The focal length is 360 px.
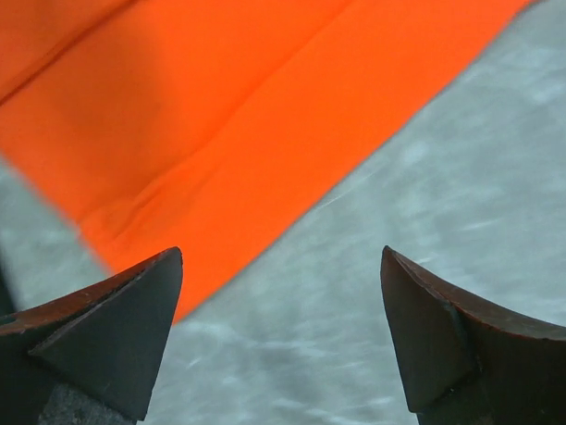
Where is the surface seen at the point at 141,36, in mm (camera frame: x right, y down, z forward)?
(-90, -112, 232)

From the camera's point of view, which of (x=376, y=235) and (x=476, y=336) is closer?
(x=476, y=336)

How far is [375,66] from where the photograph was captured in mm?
258

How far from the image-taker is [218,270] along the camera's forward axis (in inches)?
10.05

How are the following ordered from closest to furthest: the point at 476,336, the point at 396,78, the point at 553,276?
the point at 476,336
the point at 396,78
the point at 553,276

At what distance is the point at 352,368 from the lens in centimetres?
28.5

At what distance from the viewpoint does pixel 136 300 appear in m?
0.108

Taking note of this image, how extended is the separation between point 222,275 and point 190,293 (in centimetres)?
2.5

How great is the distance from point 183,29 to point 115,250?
151mm

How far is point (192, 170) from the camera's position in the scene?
246 millimetres

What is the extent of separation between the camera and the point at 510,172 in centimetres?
29.8

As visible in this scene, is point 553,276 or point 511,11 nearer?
point 511,11

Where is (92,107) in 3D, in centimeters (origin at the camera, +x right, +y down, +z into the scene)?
(-12.0, -6.6, 23.1)

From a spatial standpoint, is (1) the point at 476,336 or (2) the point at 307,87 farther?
(2) the point at 307,87

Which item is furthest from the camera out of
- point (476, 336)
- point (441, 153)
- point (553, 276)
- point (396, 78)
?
point (553, 276)

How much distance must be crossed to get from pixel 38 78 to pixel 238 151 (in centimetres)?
12.8

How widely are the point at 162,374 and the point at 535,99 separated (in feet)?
1.196

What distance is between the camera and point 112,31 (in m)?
0.228

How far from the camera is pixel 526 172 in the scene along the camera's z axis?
301 millimetres

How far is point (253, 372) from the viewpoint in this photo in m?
0.269

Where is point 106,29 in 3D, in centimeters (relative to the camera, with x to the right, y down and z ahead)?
(-11.0, -11.4, 22.7)

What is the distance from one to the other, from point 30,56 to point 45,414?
0.740 feet

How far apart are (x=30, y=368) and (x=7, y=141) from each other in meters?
0.211
